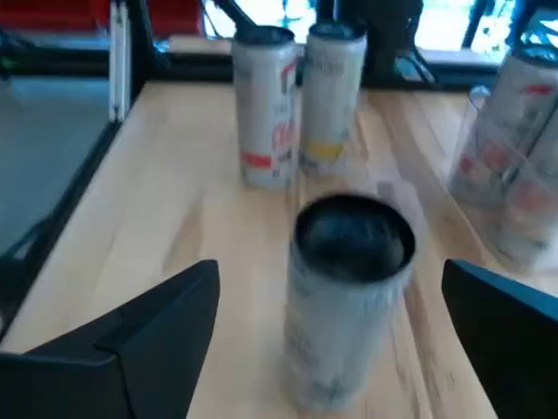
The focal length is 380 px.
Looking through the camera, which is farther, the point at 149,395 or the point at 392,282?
the point at 392,282

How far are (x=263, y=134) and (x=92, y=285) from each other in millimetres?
200

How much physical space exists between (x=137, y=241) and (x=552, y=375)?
0.348 m

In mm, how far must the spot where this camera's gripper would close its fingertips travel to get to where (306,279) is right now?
50

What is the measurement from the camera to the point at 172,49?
63.0 centimetres

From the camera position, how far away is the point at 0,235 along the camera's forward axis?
0.362m

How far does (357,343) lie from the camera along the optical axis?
0.178 m

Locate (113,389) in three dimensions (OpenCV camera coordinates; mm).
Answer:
(-25, 27, 58)

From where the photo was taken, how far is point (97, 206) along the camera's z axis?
1.292ft

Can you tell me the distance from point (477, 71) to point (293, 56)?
1.456 ft

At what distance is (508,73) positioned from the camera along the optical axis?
1.027ft

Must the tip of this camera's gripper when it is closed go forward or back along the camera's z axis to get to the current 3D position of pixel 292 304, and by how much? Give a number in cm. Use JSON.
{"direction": "forward", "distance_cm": 7.2}

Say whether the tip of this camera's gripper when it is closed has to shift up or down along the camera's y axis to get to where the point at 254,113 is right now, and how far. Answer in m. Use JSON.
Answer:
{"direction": "up", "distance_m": 0.107}

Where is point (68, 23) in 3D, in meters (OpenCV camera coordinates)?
(-1.119, -0.985, 2.053)

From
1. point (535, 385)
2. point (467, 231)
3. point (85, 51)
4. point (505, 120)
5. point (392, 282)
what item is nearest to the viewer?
point (535, 385)

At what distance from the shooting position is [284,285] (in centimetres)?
32.8

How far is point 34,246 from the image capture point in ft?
1.154

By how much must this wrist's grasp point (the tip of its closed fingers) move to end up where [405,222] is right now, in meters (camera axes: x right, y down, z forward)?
(0.040, -0.012, 0.059)

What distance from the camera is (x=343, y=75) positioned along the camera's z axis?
1.131ft

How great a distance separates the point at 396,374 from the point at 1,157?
47.8 cm

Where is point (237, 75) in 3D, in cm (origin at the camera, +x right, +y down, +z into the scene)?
(-3.6, -12.0, 33.9)

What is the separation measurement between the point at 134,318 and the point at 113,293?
10.93 inches

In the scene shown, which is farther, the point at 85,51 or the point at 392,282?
the point at 85,51

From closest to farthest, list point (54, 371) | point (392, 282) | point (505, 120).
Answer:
point (54, 371) < point (392, 282) < point (505, 120)

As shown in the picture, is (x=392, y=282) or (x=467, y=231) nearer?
(x=392, y=282)

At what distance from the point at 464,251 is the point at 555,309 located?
313mm

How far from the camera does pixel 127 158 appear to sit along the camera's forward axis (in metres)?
0.450
